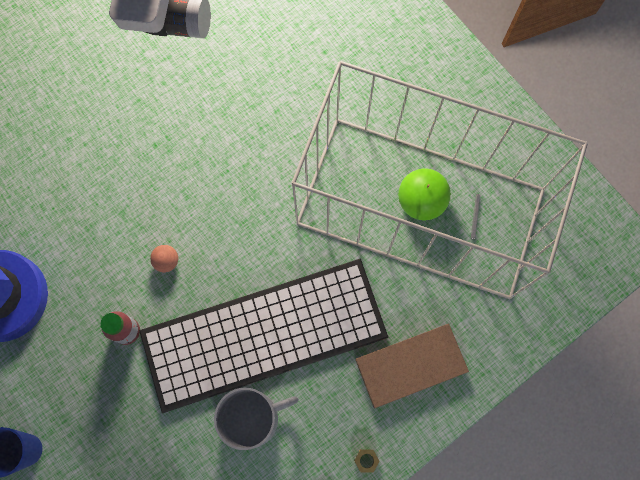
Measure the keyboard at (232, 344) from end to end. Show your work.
Real span ≈ 35.6 cm
Edge pixels: (151, 371), (374, 297)
Span in pixels = √((374 - 151)² + (371 - 297)²) = 235 px
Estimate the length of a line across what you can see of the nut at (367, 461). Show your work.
Real span ≈ 3.7 cm
Edge pixels: (361, 449), (372, 472)
Span in pixels = √((372 - 361)² + (472 - 449)²) = 25 px
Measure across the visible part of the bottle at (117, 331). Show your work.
Real span ≈ 4.1 cm
Edge pixels: (113, 340), (126, 315)
Span in pixels = √((126 - 113)² + (340 - 315)²) = 28 px
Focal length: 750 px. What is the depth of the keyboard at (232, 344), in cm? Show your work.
Distance from the camera = focal length · real span / span in pixels = 750 · 35.6 / 235 = 113.6 cm
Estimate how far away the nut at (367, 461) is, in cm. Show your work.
Distance from the camera = focal length · real span / span in pixels = 750 · 3.7 / 25 = 111.0 cm
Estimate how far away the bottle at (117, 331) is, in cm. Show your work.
Distance from the camera = focal length · real span / span in pixels = 750 · 4.1 / 28 = 109.8 cm
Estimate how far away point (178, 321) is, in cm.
114.9
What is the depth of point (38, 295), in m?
1.139
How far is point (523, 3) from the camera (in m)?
1.906
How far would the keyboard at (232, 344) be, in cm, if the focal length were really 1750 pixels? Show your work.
Distance from the camera = focal length · real span / span in pixels = 1750 · 35.6 / 235 = 265.1 cm
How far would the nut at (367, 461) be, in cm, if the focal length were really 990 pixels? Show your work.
Distance from the camera = focal length · real span / span in pixels = 990 · 3.7 / 25 = 146.5 cm
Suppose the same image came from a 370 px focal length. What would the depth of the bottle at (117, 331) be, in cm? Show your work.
Distance from the camera = focal length · real span / span in pixels = 370 · 4.1 / 28 = 54.2 cm
